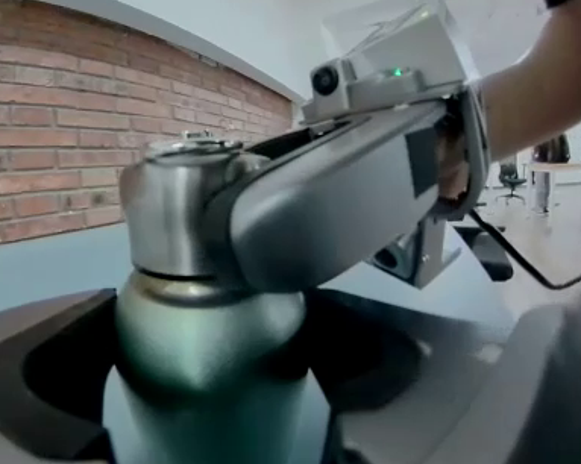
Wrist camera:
farther from lens, the spot at pixel column 150, row 235 or the spot at pixel column 32, row 223: the spot at pixel column 32, row 223
Distance (the spot at pixel column 329, row 72, the lid at pixel column 169, row 208): 12.8 cm
lens-to-spot at pixel column 264, row 131 distance: 125.6 cm
depth difference (the spot at pixel column 150, row 5 farther than the spot at pixel column 329, row 72): 25.2 cm
